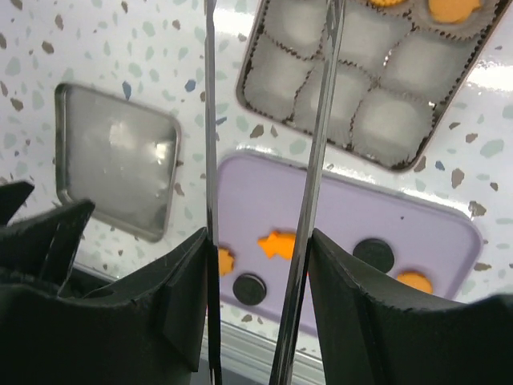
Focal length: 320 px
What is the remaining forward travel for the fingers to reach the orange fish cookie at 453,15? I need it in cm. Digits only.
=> 20.3
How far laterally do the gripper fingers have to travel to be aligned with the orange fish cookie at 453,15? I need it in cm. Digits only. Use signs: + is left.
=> -16.1
